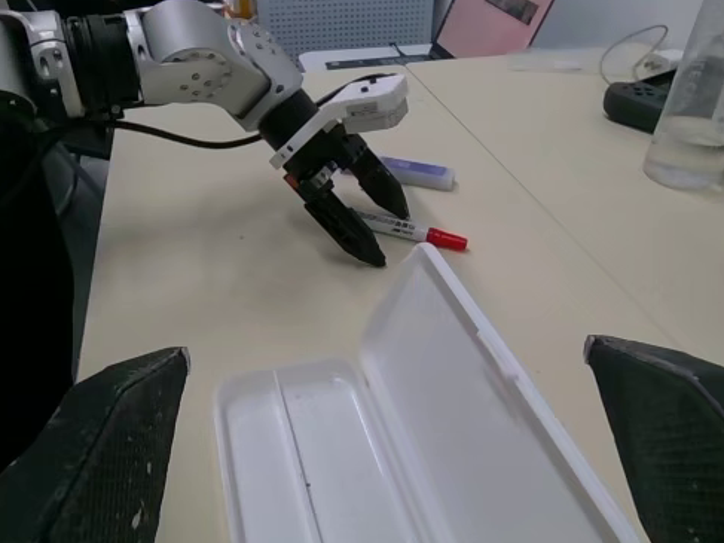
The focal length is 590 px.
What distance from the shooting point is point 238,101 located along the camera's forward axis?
17.29 inches

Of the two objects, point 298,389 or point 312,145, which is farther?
point 312,145

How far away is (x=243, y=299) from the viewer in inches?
16.46

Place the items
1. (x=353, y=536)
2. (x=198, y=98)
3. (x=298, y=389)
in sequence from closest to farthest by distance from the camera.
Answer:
(x=353, y=536) < (x=298, y=389) < (x=198, y=98)

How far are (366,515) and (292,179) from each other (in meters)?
0.255

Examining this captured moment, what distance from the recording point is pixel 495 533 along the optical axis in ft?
0.790

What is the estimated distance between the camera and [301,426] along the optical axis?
1.081 ft

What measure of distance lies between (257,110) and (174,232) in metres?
0.123

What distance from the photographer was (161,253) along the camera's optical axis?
45.9cm

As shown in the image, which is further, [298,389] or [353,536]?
[298,389]

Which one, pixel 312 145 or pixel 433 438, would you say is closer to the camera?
pixel 433 438

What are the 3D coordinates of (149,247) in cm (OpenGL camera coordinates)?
(-17.0, 1.9, -46.4)

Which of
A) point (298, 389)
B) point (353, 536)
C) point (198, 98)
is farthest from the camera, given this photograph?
point (198, 98)

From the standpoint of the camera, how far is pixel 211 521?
0.280 metres

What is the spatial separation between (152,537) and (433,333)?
23.1 centimetres

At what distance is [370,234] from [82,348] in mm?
219

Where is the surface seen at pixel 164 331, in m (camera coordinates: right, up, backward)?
(-0.133, -0.040, -0.390)

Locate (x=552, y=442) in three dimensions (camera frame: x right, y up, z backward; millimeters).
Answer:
(69, -62, -213)

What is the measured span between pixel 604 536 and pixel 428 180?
405 mm

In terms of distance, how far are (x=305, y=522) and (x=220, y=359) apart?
129mm

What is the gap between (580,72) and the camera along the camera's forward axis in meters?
0.823

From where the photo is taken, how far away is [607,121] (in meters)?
0.693

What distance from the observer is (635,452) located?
8.8cm
